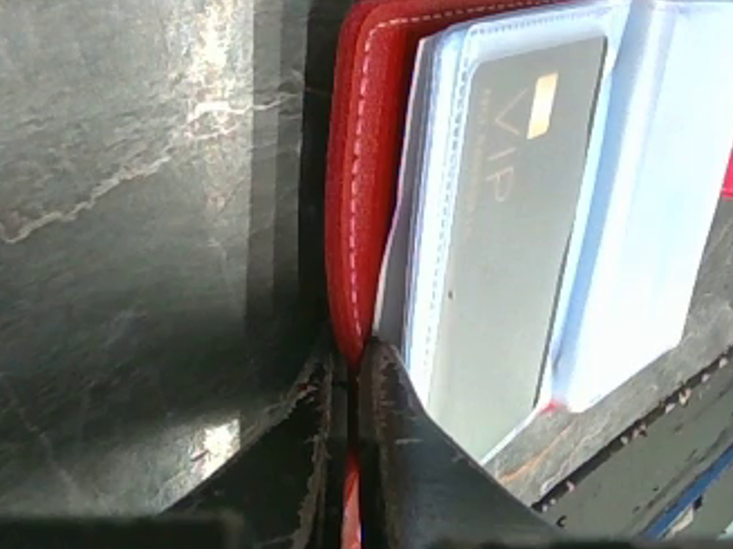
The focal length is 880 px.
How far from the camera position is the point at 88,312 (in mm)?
113

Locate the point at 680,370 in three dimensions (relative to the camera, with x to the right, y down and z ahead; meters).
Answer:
(0.106, 0.033, 0.298)

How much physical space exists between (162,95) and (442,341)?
0.07 m

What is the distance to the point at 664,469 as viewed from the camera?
0.32 metres

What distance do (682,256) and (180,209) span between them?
0.502 feet

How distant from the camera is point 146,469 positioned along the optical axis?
0.13 metres

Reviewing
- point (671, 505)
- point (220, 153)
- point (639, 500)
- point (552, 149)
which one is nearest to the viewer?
point (220, 153)

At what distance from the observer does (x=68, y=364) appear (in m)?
0.11

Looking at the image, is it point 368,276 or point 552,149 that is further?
point 552,149

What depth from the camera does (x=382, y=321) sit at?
0.477 feet

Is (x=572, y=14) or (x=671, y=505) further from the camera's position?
(x=671, y=505)

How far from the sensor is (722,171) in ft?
0.76

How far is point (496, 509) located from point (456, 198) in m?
0.07

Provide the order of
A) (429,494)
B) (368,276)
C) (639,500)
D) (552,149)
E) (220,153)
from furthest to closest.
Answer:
(639,500)
(552,149)
(368,276)
(220,153)
(429,494)

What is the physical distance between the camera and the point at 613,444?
27.5 cm

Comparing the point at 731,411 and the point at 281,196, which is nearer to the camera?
the point at 281,196

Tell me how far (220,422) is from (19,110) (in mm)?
61

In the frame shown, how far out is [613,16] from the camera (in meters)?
0.17

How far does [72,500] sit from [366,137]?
6.6cm

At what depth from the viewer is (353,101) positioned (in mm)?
125

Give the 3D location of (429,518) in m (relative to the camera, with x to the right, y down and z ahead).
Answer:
(0.005, 0.021, 0.078)

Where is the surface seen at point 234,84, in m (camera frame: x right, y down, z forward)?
(-0.018, -0.026, 0.117)

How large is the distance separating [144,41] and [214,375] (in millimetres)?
52
